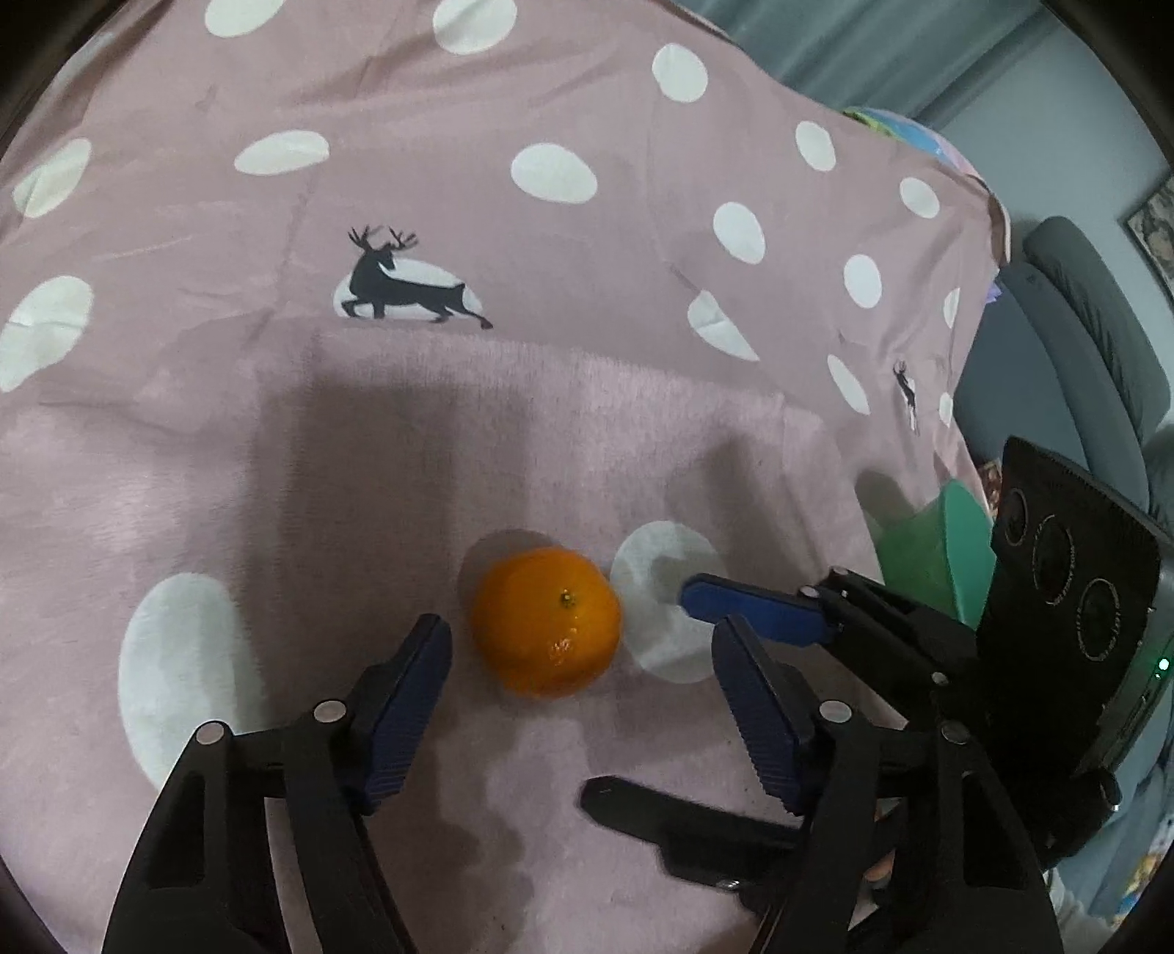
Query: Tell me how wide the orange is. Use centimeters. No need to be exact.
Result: Around 4 centimeters.
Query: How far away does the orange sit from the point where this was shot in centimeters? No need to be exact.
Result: Around 12 centimeters.
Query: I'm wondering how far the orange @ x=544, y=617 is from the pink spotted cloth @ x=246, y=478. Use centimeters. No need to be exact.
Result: Around 9 centimeters.
